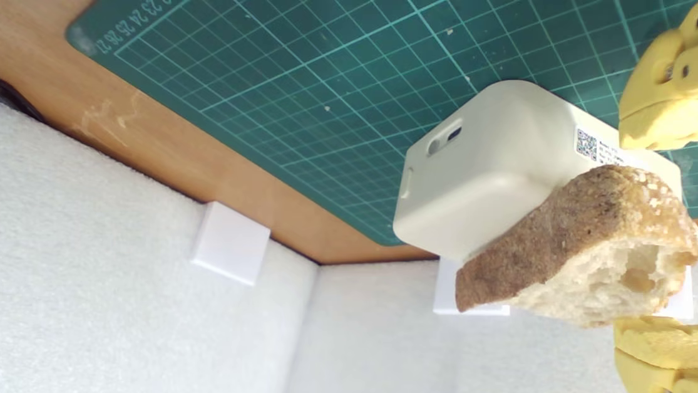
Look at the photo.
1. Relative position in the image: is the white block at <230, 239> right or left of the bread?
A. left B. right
A
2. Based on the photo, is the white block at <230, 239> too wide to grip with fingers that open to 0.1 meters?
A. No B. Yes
A
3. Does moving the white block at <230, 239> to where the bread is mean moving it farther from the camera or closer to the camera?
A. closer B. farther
A
